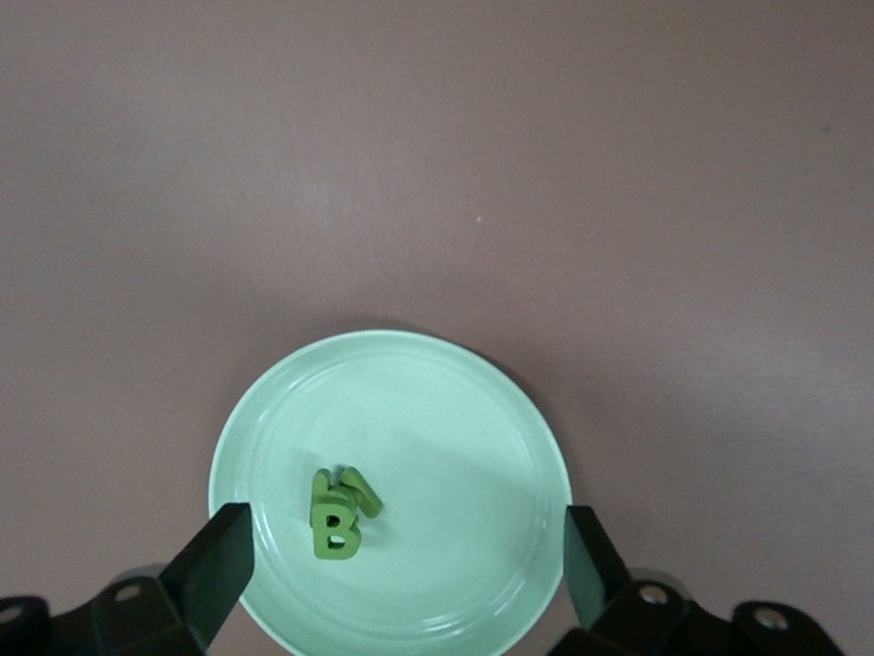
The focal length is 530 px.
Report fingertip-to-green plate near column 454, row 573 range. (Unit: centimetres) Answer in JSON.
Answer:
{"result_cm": 16.4}
